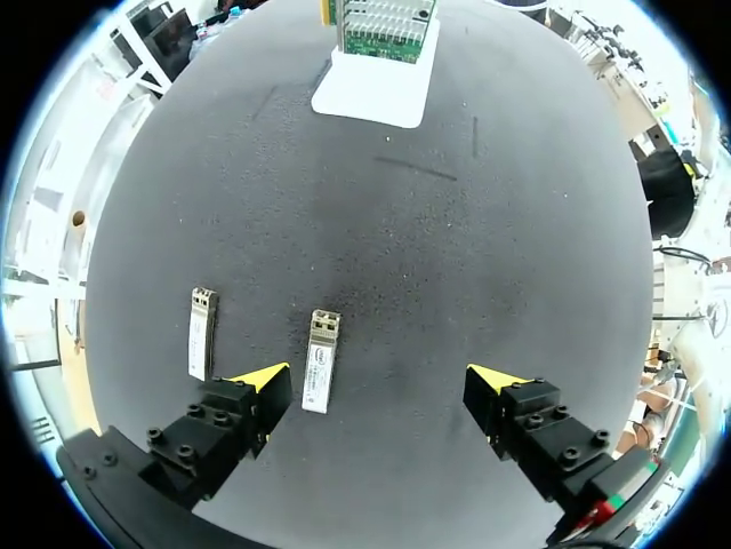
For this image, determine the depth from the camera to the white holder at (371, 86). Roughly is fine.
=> 0.14 m
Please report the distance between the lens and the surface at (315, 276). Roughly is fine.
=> 0.13 m
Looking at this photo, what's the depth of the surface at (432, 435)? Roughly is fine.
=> 0.13 m
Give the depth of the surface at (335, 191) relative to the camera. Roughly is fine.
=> 0.13 m
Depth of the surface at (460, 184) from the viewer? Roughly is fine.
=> 0.14 m
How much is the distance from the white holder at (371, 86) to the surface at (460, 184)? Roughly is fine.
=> 0.10 m
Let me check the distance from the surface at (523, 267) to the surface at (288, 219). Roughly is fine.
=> 0.15 m
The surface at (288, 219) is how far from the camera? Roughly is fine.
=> 0.13 m
